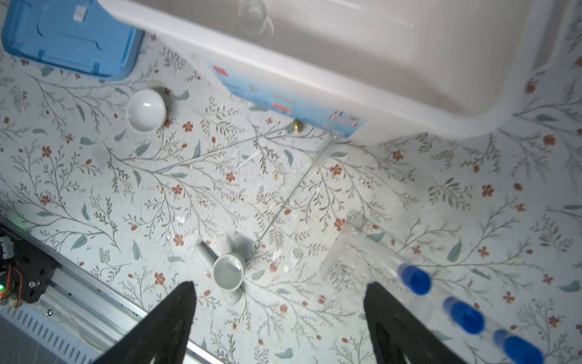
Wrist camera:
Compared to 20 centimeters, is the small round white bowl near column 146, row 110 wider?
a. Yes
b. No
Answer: b
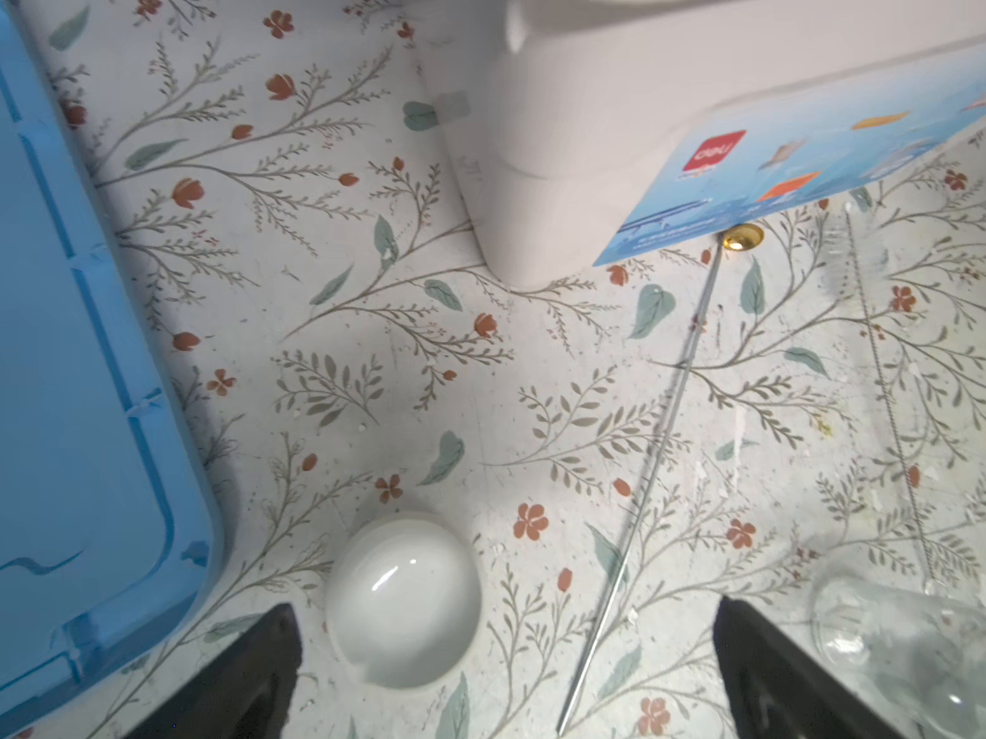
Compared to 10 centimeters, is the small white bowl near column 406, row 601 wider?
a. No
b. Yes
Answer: a
